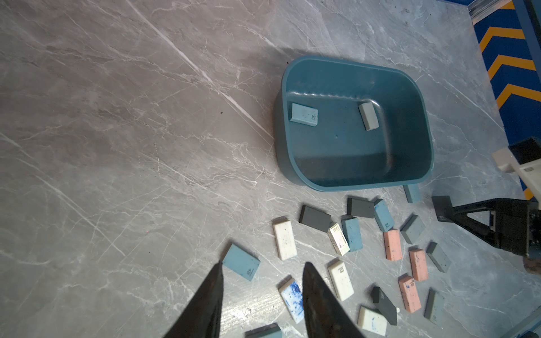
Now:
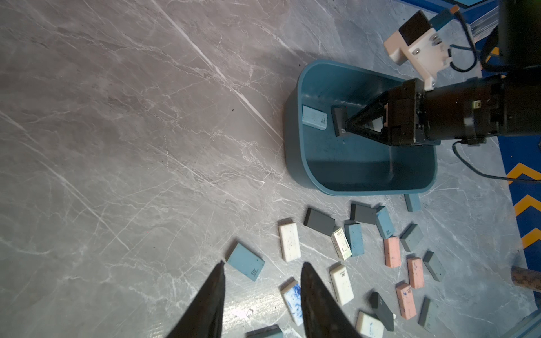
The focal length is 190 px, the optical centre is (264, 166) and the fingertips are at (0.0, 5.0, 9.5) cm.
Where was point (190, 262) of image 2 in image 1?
[185, 265]
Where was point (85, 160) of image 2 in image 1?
[78, 172]
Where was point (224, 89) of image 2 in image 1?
[211, 93]
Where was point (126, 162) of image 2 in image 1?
[118, 171]
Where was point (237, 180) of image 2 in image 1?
[228, 182]
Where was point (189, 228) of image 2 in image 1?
[183, 232]
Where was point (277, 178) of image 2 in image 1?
[270, 177]
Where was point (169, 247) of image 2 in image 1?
[164, 251]
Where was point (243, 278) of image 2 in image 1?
[240, 279]
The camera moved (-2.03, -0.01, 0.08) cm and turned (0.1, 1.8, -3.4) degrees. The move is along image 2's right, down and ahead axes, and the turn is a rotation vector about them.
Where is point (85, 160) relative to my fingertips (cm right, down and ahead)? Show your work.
Same point in image 1: (78, 172)
Lens distortion: small
With the camera's turn undone = (78, 172) rotated by (-0.1, -1.8, 3.4) degrees = (66, 161)
Disparity in x = 66 - 85 = -19 px
Pixels from centre = 66 - 264 = -198 px
Depth = (focal length * move right - pixels from centre * move ahead) / disparity = (190 * (-2.03) - (-198) * 0.08) / (-19) = (-385.7 - (-15.84)) / (-19) = -369.86 / (-19) = 19.5 cm
Right of the camera ~ -18.5 cm
Down from the camera ~ -0.5 cm
Offset = (right, down, depth) - fingertips = (-18.5, -0.5, 19.5) - (0.0, 5.0, 9.5) = (-18.5, -5.5, 10.0) cm
Between the fingers? no
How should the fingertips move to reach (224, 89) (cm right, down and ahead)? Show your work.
Same point in image 1: (211, 93)
Lens distortion: small
With the camera's turn undone = (211, 93) rotated by (-0.1, -1.8, 3.4) degrees = (209, 90)
Disparity in x = 209 - 224 = -15 px
Pixels from centre = 209 - 264 = -55 px
Depth = (focal length * move right - pixels from centre * move ahead) / disparity = (190 * (-2.03) - (-55) * 0.08) / (-15) = (-385.7 - (-4.4)) / (-15) = -381.3 / (-15) = 25.4 cm
Right of the camera ~ -5.4 cm
Down from the camera ~ -9.6 cm
Offset = (right, down, depth) - fingertips = (-5.4, -9.6, 25.4) - (0.0, 5.0, 9.5) = (-5.4, -14.6, 15.9) cm
Between the fingers? no
